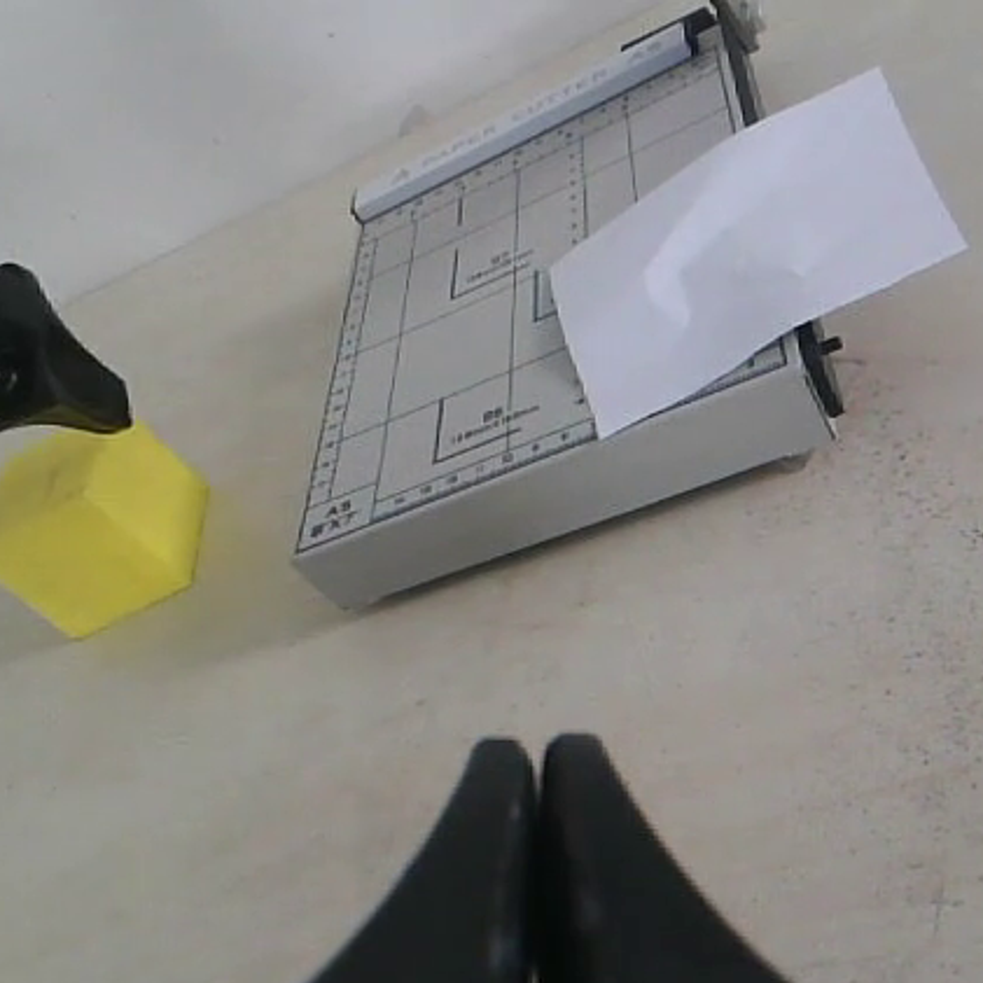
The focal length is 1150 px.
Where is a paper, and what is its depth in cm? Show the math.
Position in the image: (813, 208)
Edges: (568, 342), (918, 155)
Size in the image = sqrt((918 - 568)^2 + (342 - 155)^2) = 397 px
Physical size ≈ 11.9 cm
Distance = focal length * physical size / size in the image = 1150 * 11.9 / 397 = 34.5 cm
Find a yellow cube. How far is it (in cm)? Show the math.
Position in the image: (92, 524)
Edges: (15, 455), (171, 592)
Size in the image = sqrt((171 - 15)^2 + (592 - 455)^2) = 208 px
Physical size ≈ 8.8 cm
Distance = focal length * physical size / size in the image = 1150 * 8.8 / 208 = 48.7 cm
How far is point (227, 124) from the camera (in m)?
0.663
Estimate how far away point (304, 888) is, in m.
0.342
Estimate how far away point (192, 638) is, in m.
0.451
